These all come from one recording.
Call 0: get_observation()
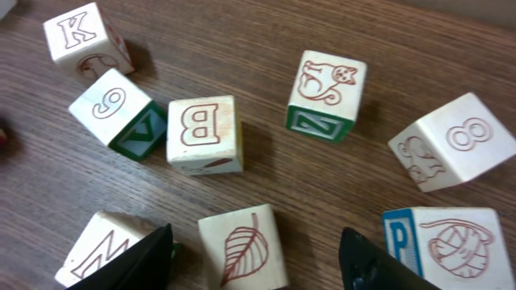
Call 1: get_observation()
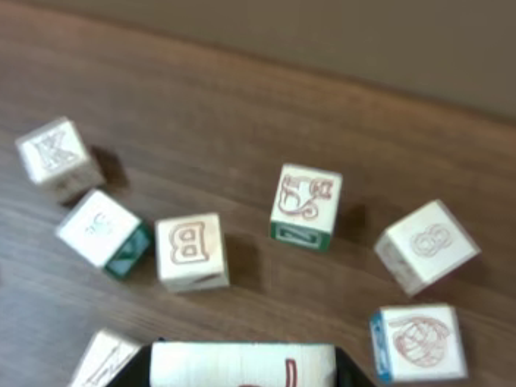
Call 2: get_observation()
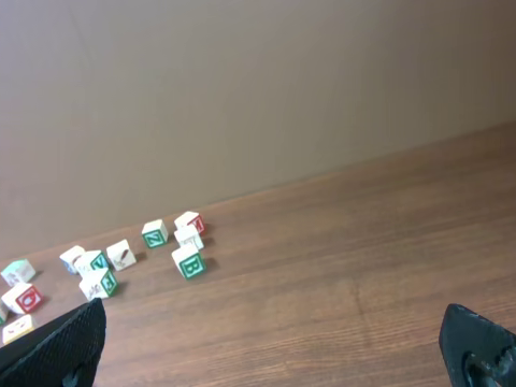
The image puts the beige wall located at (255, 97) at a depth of 57.6 cm.
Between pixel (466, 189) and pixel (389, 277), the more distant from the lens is pixel (466, 189).
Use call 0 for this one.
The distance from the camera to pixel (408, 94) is 14.6 cm.
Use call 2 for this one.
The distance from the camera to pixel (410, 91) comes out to 57.8 cm.
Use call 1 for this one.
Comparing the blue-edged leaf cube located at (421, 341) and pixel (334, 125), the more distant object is pixel (334, 125).
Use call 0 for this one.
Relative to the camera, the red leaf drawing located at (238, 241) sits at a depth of 9.7 cm.
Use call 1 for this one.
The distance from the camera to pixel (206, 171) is 27.1 cm.
